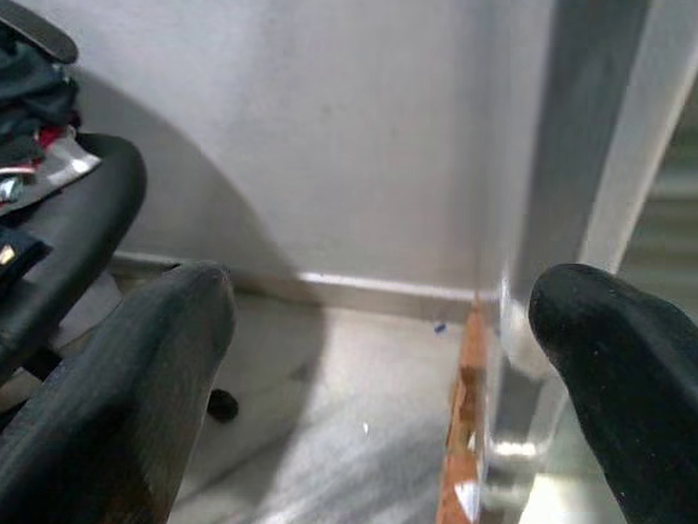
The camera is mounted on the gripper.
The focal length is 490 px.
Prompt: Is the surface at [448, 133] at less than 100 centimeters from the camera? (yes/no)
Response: Yes.

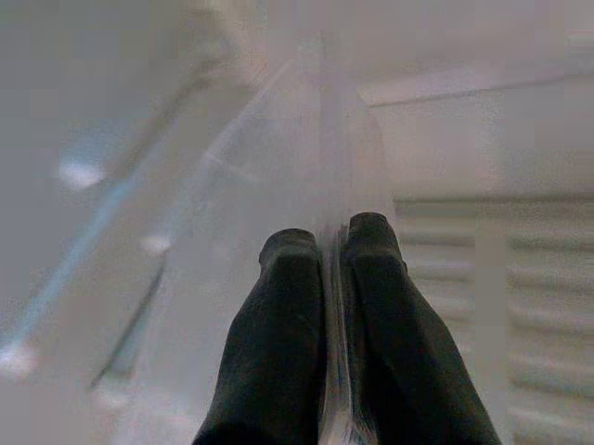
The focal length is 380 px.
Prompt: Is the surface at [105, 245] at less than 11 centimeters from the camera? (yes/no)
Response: No.

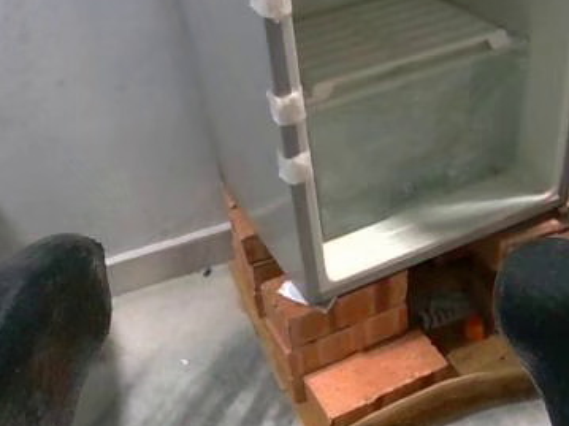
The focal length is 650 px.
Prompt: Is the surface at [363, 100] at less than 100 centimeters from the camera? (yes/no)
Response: Yes.

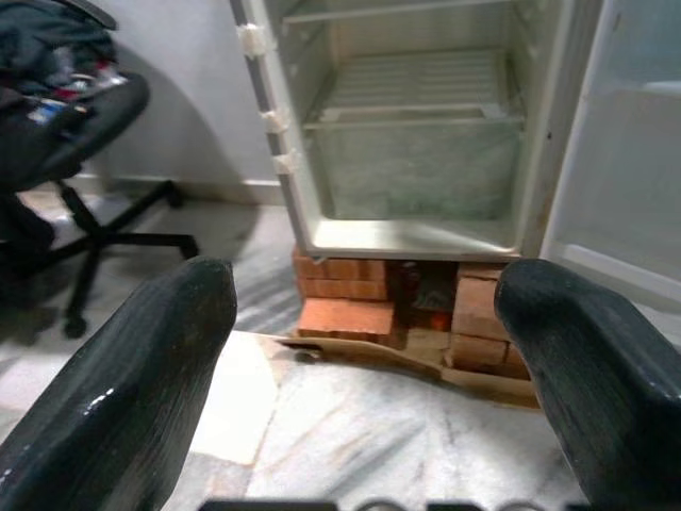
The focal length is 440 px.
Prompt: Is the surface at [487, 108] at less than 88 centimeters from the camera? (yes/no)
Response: Yes.

